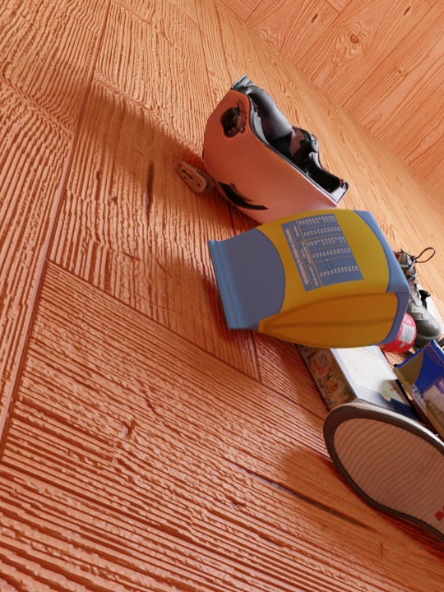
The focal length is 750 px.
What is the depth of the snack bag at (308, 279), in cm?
88.1
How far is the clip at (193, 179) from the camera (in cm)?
108.3
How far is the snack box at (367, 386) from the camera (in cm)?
93.8
